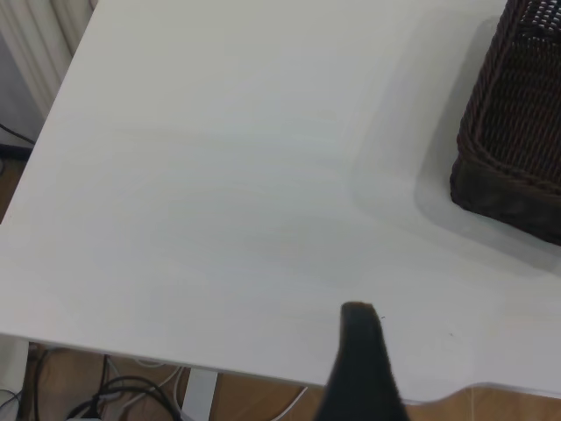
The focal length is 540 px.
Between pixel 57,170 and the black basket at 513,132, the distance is 18.4 inches.
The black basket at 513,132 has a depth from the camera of 22.4 inches.
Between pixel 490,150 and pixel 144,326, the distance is 15.0 inches.
